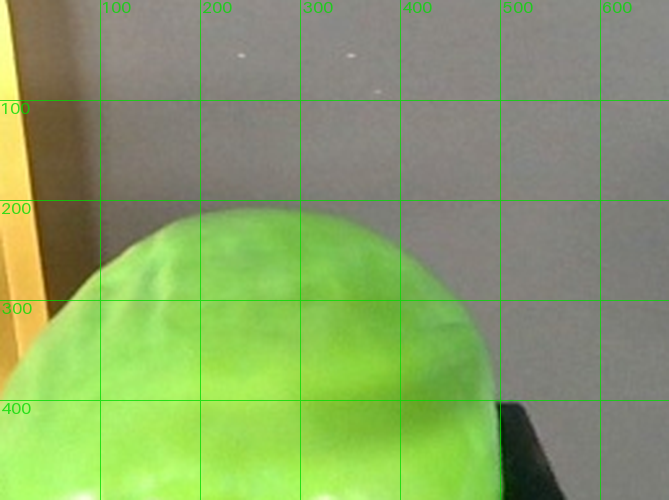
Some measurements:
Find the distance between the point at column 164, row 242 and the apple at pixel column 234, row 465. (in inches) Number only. 1.8
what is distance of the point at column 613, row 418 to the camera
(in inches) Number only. 16.7
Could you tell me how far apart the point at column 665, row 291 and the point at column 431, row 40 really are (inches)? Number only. 5.3
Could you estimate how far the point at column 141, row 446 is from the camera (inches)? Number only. 5.1
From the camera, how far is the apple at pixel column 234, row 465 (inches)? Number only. 5.1
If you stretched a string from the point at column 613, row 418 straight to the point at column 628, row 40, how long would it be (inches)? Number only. 6.1
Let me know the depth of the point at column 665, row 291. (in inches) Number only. 15.8
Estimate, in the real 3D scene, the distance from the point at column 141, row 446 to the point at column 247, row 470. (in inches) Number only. 0.5
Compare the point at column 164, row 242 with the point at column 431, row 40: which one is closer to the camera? point at column 164, row 242
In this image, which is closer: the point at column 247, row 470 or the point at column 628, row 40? point at column 247, row 470
